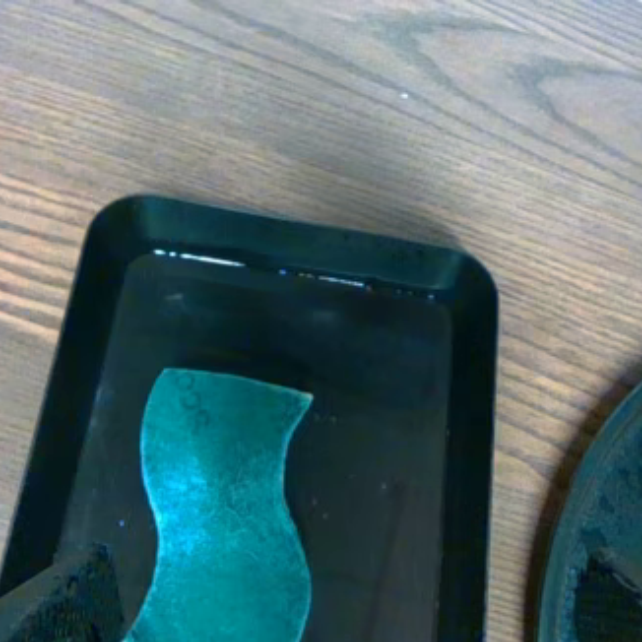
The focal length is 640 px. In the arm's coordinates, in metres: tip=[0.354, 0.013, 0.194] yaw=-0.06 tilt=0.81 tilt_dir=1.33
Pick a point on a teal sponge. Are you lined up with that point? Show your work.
Teal sponge: at (223, 611)
Going straight down, the gripper lands at: (268, 578)
Error right in the picture ~ -0.016 m
Error up in the picture ~ -0.013 m
Picture right, in the arm's axes = (cos(yaw), sin(yaw)) = (cos(-0.06), sin(-0.06)) = (0.998, -0.060)
Picture up, in the arm's axes = (-sin(yaw), cos(yaw)) = (0.060, 0.998)
Move = error right * picture right + error up * picture up = -0.016 * (0.998, -0.060) + (-0.013) * (0.060, 0.998) = (-0.017, -0.012) m
Goal = tip + move = (0.354, 0.013) + (-0.017, -0.012) = (0.337, 0.001) m
Distance to move = sqrt((-0.017)**2 + (-0.012)**2) = 0.021 m
Lined up (within 0.02 m)? 0.021 >= 0.02, so no
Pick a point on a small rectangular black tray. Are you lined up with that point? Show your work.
Small rectangular black tray: at (337, 314)
Going straight down, the gripper lands at: (268, 578)
Error right in the picture ~ 0.030 m
Error up in the picture ~ 0.126 m
Picture right, in the arm's axes = (cos(yaw), sin(yaw)) = (cos(-0.06), sin(-0.06)) = (0.998, -0.060)
Picture up, in the arm's axes = (-sin(yaw), cos(yaw)) = (0.060, 0.998)
Move = error right * picture right + error up * picture up = 0.030 * (0.998, -0.060) + 0.126 * (0.060, 0.998) = (0.037, 0.124) m
Goal = tip + move = (0.354, 0.013) + (0.037, 0.124) = (0.391, 0.137) m
Distance to move = sqrt(0.037**2 + 0.124**2) = 0.129 m
Lined up (within 0.02 m)? 0.129 >= 0.02, so no
